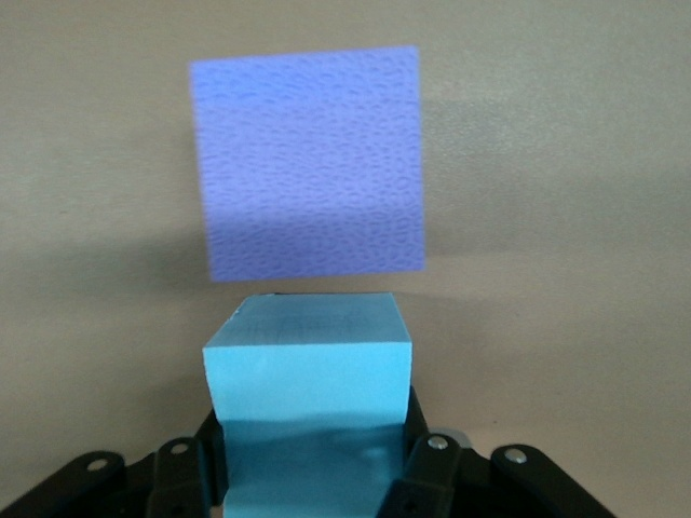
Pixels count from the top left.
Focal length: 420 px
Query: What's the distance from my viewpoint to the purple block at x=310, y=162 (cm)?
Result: 10.9 centimeters
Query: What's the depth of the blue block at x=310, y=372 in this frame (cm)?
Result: 12.1 centimeters
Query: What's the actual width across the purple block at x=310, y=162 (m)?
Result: 0.058 meters
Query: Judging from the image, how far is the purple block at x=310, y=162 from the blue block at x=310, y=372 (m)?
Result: 0.059 meters
